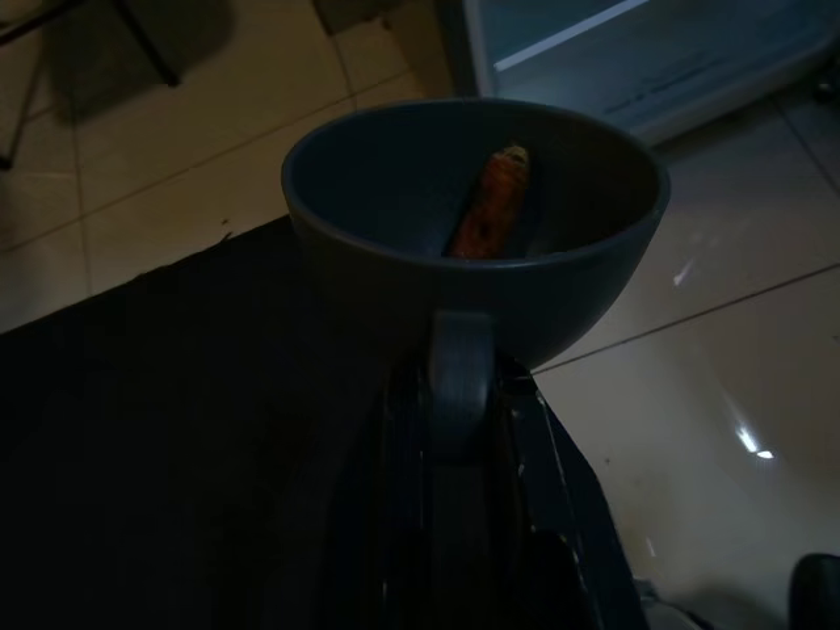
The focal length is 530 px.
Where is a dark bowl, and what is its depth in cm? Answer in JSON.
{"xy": [377, 183], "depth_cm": 16.8}
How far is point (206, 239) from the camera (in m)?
0.839
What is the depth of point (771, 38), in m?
0.597
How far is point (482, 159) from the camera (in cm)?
17.5
